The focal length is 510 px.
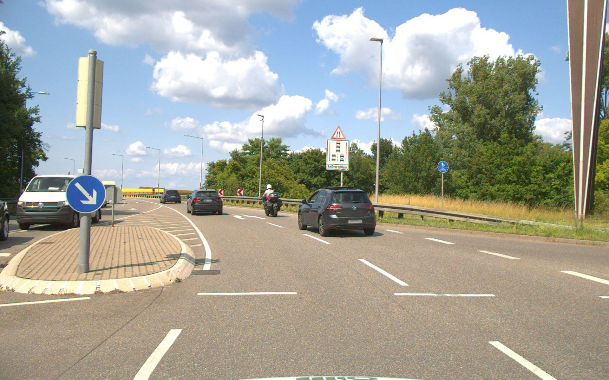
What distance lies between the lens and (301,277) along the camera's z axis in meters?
8.86

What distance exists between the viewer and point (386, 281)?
8.51m

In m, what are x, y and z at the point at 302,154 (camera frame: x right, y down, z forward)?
(-1.04, -4.43, 73.05)

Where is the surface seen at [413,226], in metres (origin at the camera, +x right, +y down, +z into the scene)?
(3.81, 1.39, 18.80)

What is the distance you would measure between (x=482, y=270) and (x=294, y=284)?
3745 mm

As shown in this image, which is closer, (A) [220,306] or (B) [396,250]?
(A) [220,306]

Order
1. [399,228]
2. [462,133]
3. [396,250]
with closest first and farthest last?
1. [396,250]
2. [399,228]
3. [462,133]

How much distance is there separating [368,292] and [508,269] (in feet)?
11.8

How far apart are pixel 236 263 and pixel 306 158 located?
201 feet

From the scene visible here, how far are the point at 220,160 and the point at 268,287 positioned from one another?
63915 millimetres

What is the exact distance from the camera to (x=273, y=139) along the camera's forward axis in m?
73.9

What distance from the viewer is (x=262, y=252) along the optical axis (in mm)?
12196

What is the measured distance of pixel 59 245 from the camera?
12.3m

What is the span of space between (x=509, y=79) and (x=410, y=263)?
73.5 metres

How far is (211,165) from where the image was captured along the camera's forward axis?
7319 cm

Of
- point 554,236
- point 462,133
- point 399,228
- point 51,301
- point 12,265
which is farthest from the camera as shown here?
point 462,133

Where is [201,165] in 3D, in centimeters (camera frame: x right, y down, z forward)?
(-1530, -289, 7246)

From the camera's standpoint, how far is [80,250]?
439 inches

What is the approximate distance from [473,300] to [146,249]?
23.7ft

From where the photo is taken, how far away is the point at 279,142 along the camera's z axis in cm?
7399

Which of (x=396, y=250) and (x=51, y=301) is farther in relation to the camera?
(x=396, y=250)

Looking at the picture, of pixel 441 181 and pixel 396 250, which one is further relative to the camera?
pixel 441 181

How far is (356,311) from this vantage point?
648cm
